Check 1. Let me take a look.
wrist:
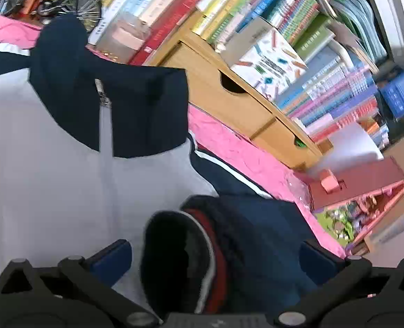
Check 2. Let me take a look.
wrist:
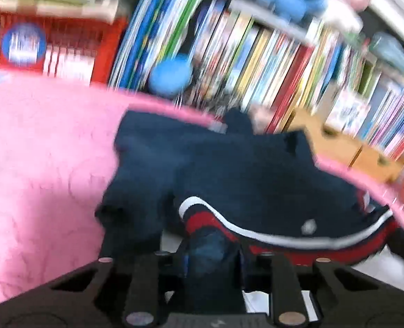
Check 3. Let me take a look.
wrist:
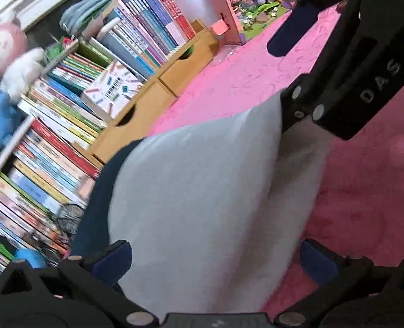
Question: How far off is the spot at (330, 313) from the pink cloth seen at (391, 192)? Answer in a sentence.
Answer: Measured point to point, the pink cloth seen at (391, 192) and the spot at (330, 313) are 11.1 centimetres apart.

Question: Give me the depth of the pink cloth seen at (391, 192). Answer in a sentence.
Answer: Seen from the camera, the pink cloth seen at (391, 192) lies at a depth of 12.6 centimetres.

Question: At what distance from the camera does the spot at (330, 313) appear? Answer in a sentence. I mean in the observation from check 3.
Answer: From where the picture was taken, the spot at (330, 313) is about 5.3 centimetres away.

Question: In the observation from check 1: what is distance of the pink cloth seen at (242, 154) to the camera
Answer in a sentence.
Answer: The image puts the pink cloth seen at (242, 154) at a depth of 42.2 centimetres.

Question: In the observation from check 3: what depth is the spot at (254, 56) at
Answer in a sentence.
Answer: In camera coordinates, the spot at (254, 56) has a depth of 46.9 centimetres.

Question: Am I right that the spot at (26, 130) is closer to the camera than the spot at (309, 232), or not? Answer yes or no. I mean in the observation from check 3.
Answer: No.

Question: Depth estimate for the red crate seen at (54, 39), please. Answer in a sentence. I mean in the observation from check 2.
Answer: The red crate seen at (54, 39) appears at a camera distance of 36.5 centimetres.

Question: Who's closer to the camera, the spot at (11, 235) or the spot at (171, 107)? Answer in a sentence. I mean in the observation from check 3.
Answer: Of the spot at (11, 235) and the spot at (171, 107), the shallower in depth is the spot at (11, 235).

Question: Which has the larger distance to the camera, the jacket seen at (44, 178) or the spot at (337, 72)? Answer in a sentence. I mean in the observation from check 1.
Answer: Measured from the camera, the farther of the jacket seen at (44, 178) and the spot at (337, 72) is the spot at (337, 72).

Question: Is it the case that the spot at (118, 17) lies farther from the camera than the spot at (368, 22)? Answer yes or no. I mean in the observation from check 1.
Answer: No.

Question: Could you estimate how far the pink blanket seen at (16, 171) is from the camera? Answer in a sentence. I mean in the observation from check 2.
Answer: The z-distance from the camera to the pink blanket seen at (16, 171) is 19.0 centimetres.

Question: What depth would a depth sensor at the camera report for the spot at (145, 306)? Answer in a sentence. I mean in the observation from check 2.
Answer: The camera sees the spot at (145, 306) at a depth of 6.2 centimetres.

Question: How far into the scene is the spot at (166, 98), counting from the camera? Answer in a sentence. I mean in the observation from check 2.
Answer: The spot at (166, 98) appears at a camera distance of 46.7 centimetres.

